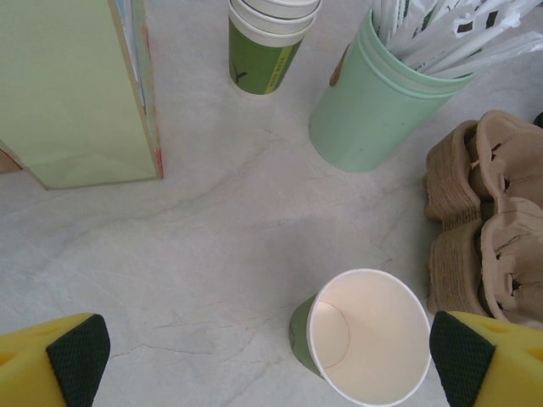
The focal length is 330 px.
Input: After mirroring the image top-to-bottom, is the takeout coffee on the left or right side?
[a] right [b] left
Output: [a]
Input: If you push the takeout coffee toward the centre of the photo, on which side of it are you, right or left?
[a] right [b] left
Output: [a]
